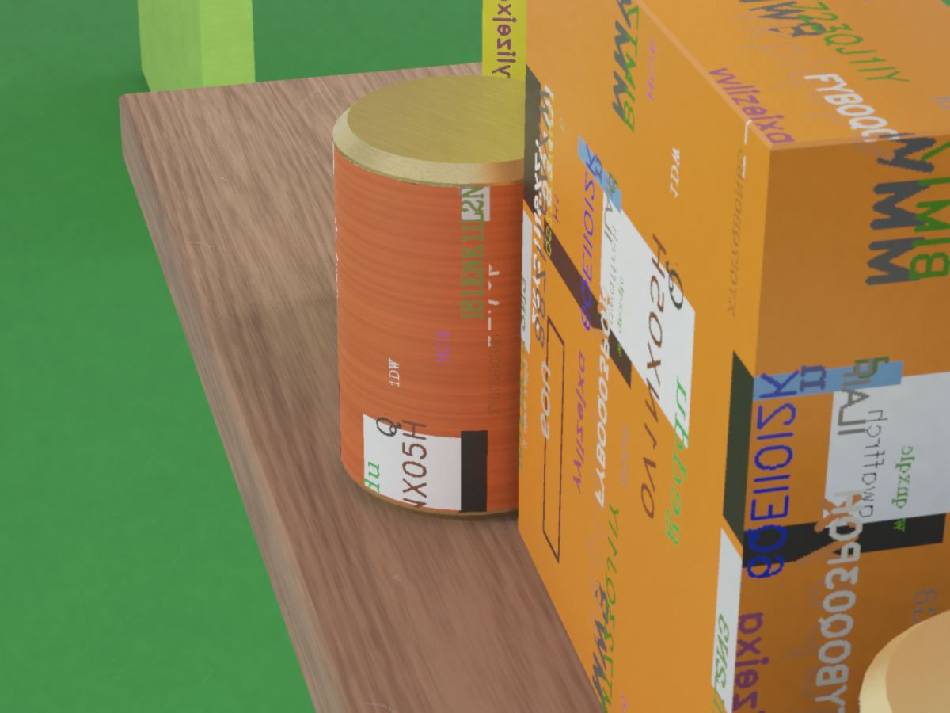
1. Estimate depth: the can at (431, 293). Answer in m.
The camera's distance to the can at (431, 293) comes out to 0.627 m.
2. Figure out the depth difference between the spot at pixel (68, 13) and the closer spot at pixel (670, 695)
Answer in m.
The depth of the spot at pixel (68, 13) minus the depth of the spot at pixel (670, 695) comes out to 2.903 m.
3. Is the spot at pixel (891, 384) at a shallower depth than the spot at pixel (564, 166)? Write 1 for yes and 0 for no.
1
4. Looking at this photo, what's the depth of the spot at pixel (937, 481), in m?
The spot at pixel (937, 481) appears at a camera distance of 0.463 m.
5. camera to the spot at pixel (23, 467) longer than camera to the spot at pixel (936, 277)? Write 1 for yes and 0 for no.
1
